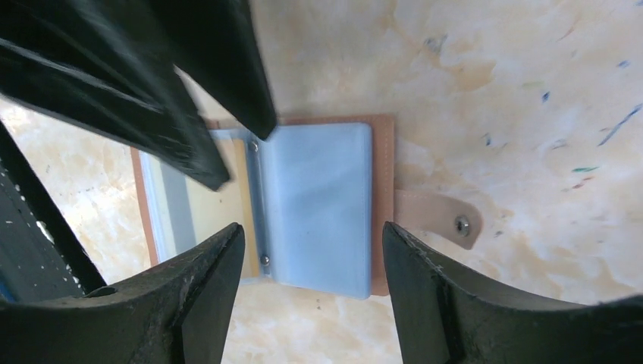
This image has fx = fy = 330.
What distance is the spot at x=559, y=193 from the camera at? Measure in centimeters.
The camera is 17.5 centimeters from the spot at x=559, y=193.
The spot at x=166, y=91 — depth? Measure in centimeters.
Depth: 9.5 centimeters.
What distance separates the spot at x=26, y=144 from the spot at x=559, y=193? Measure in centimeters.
That's roughly 33.2 centimeters.
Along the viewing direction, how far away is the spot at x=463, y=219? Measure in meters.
It's 0.186 meters away.
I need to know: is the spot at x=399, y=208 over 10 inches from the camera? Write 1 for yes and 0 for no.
0
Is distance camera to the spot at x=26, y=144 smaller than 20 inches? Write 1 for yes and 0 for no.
1
